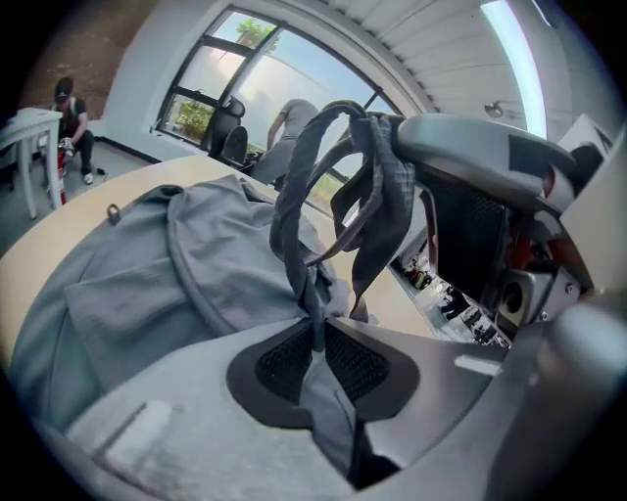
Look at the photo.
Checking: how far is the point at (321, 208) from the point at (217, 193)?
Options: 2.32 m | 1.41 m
2.32 m
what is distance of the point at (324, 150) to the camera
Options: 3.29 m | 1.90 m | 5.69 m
1.90 m
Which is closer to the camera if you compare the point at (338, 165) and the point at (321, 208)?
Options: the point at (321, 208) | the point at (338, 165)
the point at (338, 165)
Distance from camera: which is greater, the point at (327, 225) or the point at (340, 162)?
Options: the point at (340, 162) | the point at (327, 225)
the point at (340, 162)
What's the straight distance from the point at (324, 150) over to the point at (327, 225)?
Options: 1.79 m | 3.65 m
1.79 m
